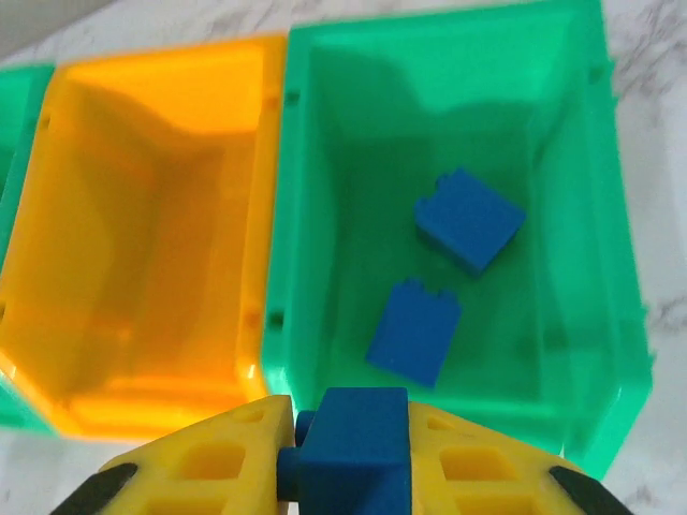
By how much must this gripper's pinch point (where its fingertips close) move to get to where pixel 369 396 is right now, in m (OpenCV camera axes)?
(0.005, -0.008, -0.006)

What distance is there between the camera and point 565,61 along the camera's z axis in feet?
0.540

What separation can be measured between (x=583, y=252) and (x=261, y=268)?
11.6 centimetres

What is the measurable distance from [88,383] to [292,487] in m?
0.179

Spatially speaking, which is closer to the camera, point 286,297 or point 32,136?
point 286,297

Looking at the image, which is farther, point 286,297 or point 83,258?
point 83,258

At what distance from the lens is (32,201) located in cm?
18.6

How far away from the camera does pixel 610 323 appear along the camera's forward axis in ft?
0.434

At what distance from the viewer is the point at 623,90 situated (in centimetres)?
22.3

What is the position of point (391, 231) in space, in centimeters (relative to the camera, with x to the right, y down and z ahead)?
(2.6, -1.6, 22.7)

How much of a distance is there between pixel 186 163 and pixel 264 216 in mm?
133

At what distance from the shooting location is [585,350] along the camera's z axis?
0.486 ft

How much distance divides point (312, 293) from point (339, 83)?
0.327 ft

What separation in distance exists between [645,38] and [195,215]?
0.888 ft

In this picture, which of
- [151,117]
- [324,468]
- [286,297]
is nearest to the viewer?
[324,468]

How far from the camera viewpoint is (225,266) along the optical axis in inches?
9.53

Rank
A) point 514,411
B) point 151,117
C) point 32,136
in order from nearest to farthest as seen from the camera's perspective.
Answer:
point 514,411 < point 32,136 < point 151,117

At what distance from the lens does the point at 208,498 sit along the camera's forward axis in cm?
5.7

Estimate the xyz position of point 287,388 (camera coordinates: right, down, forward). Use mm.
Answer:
(-20, 45, 149)

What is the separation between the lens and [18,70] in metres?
0.209

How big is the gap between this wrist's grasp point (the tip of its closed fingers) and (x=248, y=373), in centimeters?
6.6

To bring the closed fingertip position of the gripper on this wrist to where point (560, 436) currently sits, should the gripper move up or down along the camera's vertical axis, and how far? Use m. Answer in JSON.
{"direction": "down", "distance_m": 0.028}

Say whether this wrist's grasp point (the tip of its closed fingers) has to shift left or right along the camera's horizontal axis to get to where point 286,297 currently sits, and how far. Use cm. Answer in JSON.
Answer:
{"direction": "left", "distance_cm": 2.1}

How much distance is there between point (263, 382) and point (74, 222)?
130 mm

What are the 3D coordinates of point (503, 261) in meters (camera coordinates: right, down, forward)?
(0.081, 0.000, 0.211)

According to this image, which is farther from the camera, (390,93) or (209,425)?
(390,93)

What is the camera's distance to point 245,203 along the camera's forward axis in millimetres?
249
